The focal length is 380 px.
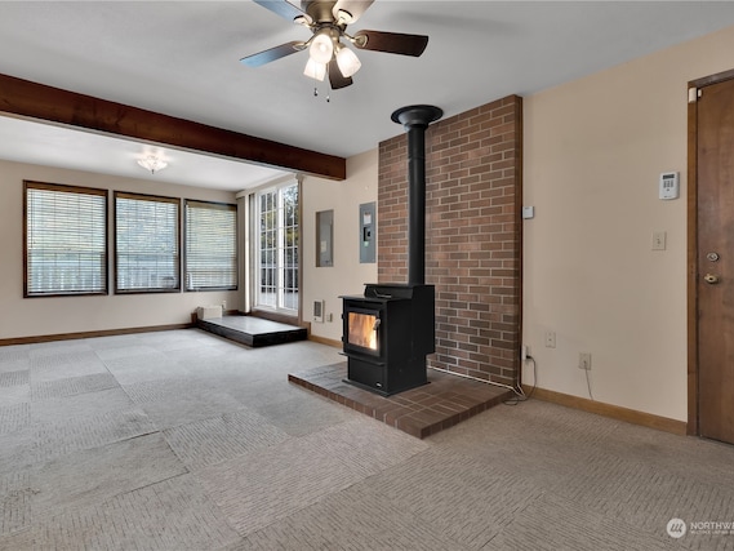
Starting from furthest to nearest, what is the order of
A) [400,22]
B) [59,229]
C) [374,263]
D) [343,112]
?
[59,229], [374,263], [343,112], [400,22]

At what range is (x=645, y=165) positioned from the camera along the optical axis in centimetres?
263

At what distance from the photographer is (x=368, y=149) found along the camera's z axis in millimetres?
4560

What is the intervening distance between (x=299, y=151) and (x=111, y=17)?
2489mm

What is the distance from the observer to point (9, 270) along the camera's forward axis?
4980mm

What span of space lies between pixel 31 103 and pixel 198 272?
427cm

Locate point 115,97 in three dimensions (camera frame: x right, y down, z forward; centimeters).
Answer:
(-207, -146, 299)

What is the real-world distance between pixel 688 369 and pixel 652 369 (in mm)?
185

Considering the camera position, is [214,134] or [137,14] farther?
[214,134]

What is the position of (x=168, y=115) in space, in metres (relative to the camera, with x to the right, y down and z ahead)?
(-1.84, -1.48, 3.39)

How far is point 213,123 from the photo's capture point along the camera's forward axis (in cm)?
361

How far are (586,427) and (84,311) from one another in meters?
6.52

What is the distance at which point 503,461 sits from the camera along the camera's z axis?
84.6 inches

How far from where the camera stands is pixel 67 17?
204 cm

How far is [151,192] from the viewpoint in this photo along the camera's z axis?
20.2 feet

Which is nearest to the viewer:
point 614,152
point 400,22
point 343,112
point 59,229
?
point 400,22

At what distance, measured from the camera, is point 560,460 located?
7.13 feet

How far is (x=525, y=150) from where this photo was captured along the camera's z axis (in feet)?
10.6

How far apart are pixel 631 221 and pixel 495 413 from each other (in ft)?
5.42

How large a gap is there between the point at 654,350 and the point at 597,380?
42cm

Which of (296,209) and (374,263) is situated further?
(296,209)

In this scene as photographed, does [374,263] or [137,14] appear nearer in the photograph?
[137,14]

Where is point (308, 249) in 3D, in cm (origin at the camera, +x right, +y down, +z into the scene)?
(-88, -38, 555)
